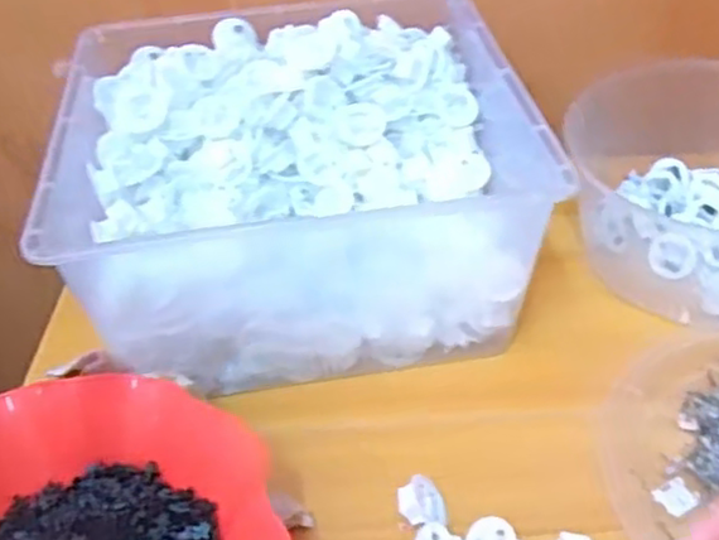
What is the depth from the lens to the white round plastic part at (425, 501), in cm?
46.1
